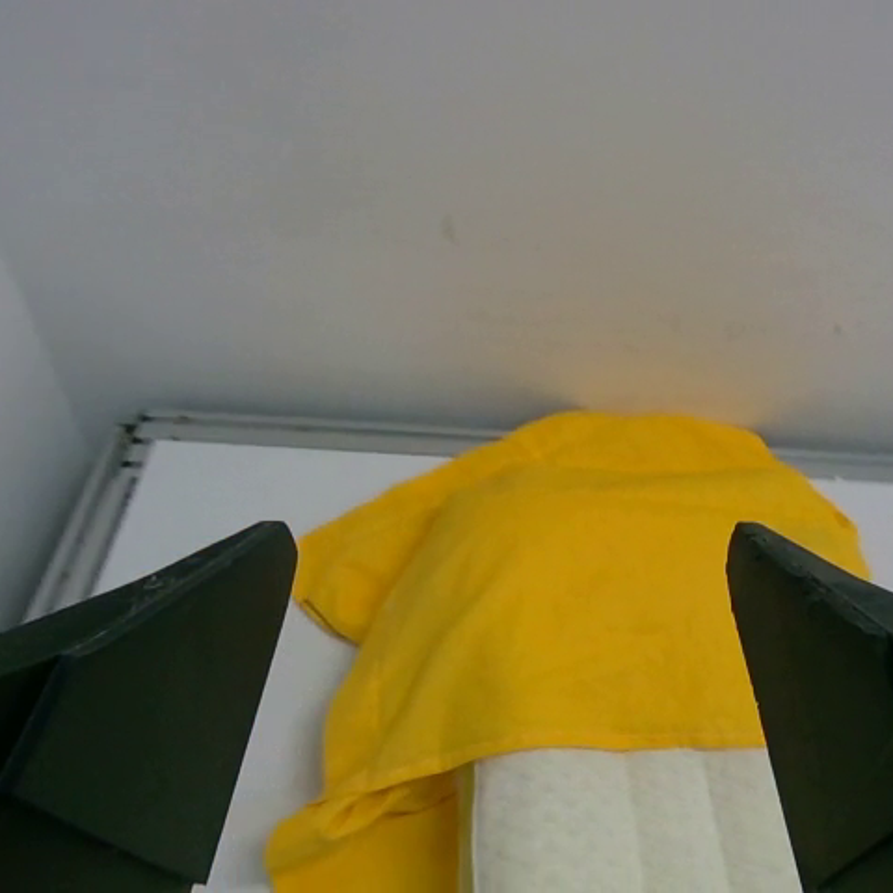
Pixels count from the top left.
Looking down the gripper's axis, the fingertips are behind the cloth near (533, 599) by 15 cm.
